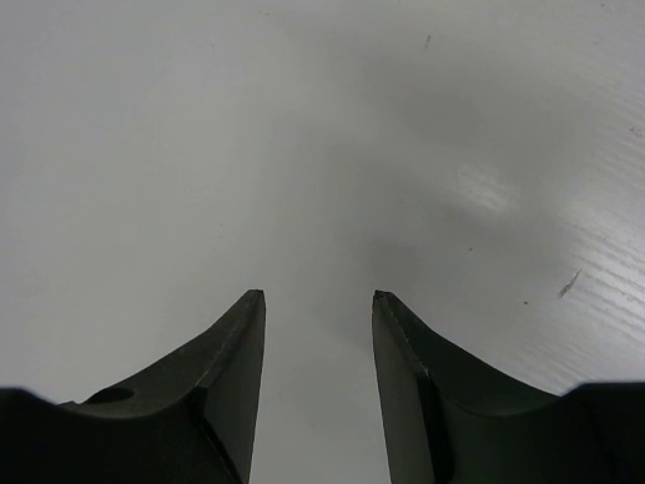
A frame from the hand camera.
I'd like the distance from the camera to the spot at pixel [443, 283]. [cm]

about 24.3 cm

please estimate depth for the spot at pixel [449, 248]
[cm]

about 24.0 cm

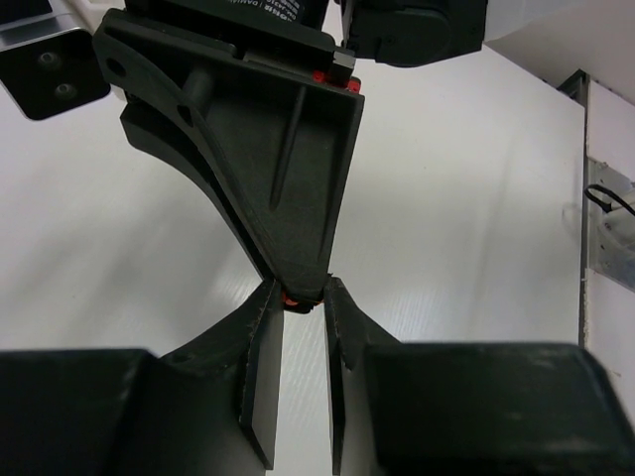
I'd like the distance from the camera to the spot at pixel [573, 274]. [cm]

about 48.0 cm

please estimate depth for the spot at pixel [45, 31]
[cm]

about 15.7 cm

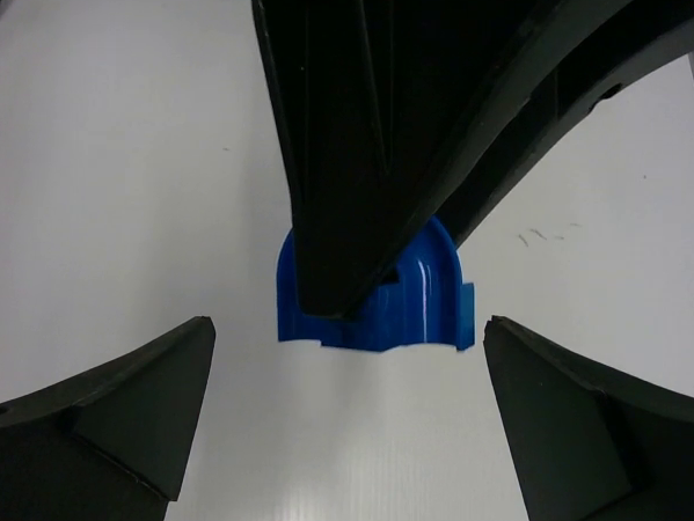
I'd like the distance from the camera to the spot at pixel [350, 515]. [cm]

about 30.2 cm

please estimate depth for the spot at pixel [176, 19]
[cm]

about 39.5 cm

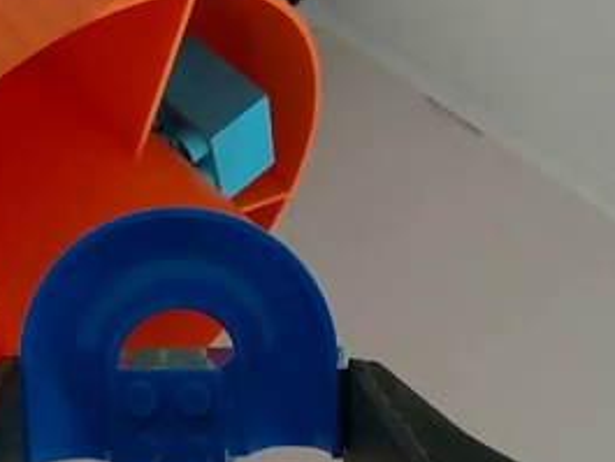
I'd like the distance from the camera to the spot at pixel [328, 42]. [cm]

about 44.8 cm

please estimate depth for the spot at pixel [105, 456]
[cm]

about 13.1 cm

